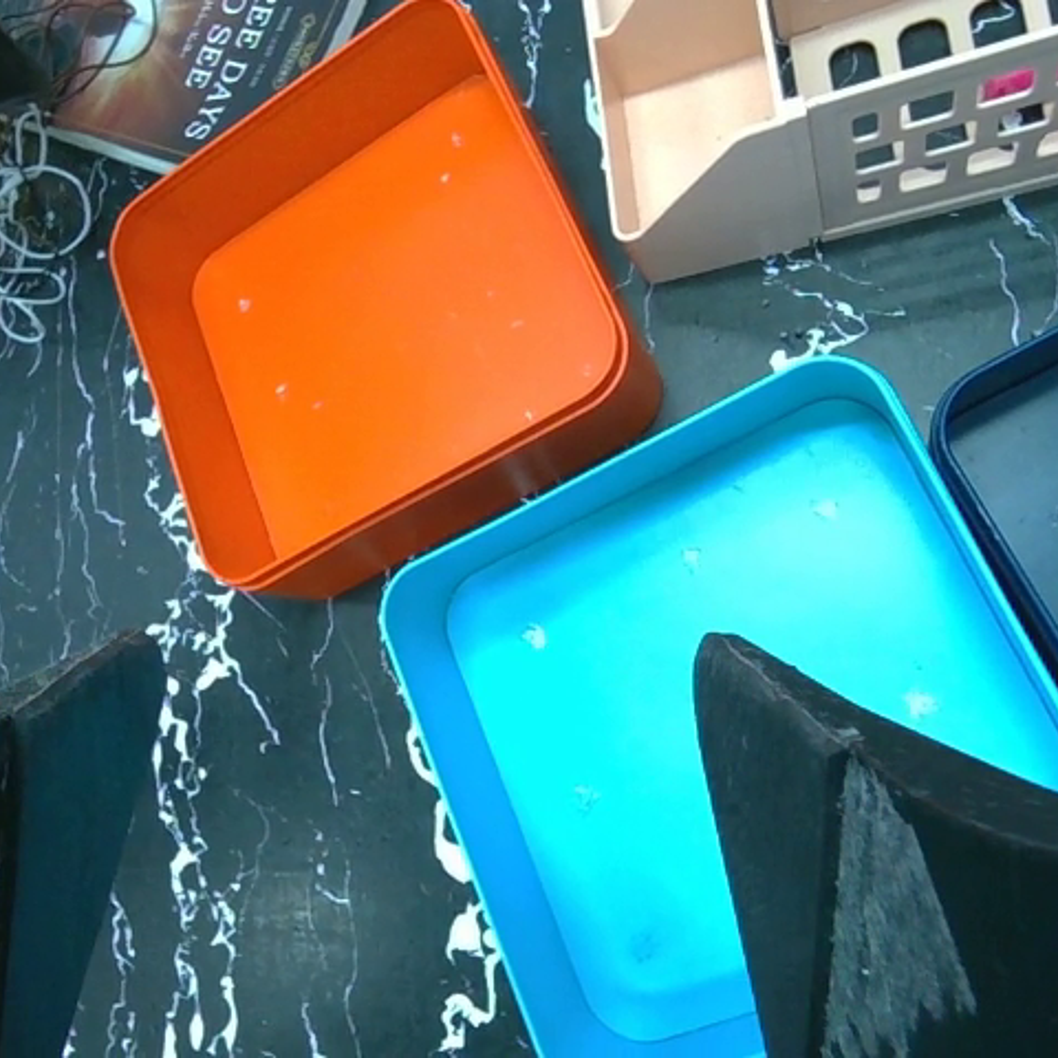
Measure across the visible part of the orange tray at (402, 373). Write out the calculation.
Real size: about 19.0 cm
Opposite edges: (158, 407), (565, 200)
Size in pixels = sqrt((565 - 158)^2 + (407 - 200)^2) = 457 px
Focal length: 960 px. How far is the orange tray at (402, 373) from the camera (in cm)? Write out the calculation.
Depth = focal length * real size / size in pixels = 960 * 19.0 / 457 = 39.9 cm
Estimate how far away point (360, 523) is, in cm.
35.2
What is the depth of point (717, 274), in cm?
36.4
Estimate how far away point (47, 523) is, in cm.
48.9
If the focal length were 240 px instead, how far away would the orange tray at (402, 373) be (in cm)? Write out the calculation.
Depth = focal length * real size / size in pixels = 240 * 19.0 / 457 = 10.0 cm
